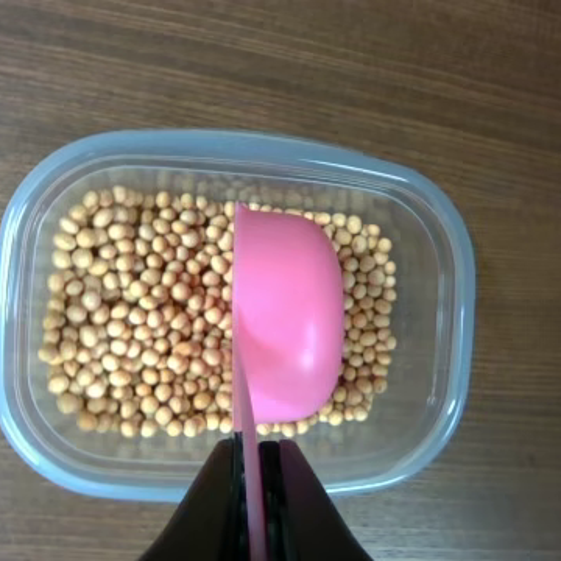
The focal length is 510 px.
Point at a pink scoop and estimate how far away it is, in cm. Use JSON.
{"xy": [285, 275], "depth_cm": 14.3}
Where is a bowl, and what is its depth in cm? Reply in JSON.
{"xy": [251, 169], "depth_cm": 16.9}
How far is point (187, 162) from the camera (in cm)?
16.3
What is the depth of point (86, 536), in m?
0.224
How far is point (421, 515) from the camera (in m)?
0.259
